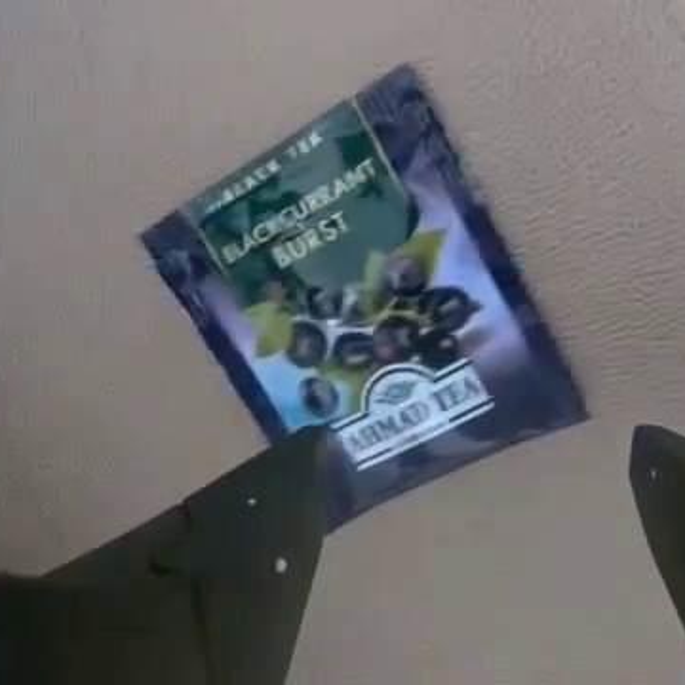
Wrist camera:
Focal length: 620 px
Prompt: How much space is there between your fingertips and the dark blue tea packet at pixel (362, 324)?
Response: Close to 3.8 cm.

